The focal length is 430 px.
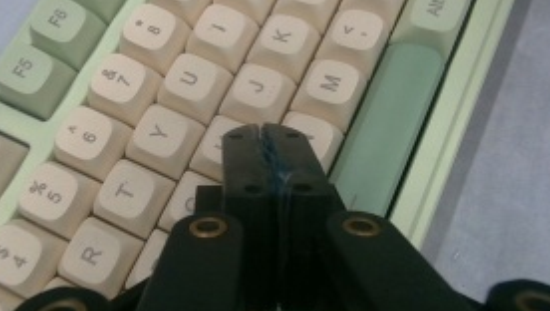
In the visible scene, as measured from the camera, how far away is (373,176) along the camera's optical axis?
116 mm

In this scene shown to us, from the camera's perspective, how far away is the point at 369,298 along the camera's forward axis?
61 millimetres

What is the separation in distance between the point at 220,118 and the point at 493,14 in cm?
9.0

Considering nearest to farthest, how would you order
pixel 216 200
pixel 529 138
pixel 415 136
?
pixel 216 200 → pixel 415 136 → pixel 529 138

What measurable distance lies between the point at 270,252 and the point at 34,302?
4.3 centimetres

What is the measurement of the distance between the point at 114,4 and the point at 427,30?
9.6 cm

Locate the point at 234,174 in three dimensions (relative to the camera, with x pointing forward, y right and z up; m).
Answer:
(0.089, -0.009, -0.004)

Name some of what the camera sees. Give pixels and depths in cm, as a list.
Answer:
- keyboard (144, 108): 12.6 cm

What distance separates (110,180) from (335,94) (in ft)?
0.22

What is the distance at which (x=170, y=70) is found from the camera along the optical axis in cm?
12.7

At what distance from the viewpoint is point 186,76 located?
127mm

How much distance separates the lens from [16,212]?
4.40 inches

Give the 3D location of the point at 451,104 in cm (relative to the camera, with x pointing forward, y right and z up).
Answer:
(13.1, 5.0, 1.4)

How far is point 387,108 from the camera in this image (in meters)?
0.12

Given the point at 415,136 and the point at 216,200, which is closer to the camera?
the point at 216,200

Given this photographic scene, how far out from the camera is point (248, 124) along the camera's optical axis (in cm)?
12.2

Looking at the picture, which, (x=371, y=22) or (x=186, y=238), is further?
(x=371, y=22)

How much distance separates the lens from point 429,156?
0.410 ft
